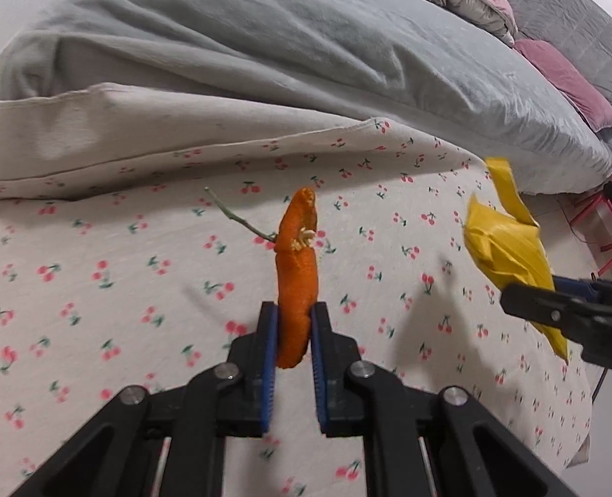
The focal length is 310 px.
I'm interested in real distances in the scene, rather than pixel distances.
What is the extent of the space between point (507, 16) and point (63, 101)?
1.54 m

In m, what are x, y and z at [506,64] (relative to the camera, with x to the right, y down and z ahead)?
(0.432, -0.382, 0.456)

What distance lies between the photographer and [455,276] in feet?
0.78

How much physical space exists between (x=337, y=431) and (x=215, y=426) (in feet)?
0.10

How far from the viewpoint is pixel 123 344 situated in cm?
14.1

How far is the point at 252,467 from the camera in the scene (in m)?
0.13

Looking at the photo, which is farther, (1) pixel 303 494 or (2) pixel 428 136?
(2) pixel 428 136

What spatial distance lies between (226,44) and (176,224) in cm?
12.1

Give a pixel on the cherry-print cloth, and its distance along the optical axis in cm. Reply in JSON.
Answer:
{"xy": [107, 272], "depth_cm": 15.6}

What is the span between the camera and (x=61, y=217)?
15.4 cm

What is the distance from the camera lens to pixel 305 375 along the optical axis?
0.545ft

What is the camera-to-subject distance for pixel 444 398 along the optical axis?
0.207ft

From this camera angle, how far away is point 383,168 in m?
0.27

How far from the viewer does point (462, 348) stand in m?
0.20

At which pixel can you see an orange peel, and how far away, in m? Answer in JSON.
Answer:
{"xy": [297, 272], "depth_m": 0.119}

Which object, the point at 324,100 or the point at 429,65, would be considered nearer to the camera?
the point at 324,100

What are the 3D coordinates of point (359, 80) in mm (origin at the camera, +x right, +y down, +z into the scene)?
(42, -129, 208)

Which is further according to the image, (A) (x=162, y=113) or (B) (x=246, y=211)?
(B) (x=246, y=211)

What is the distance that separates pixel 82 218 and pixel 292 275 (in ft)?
0.49
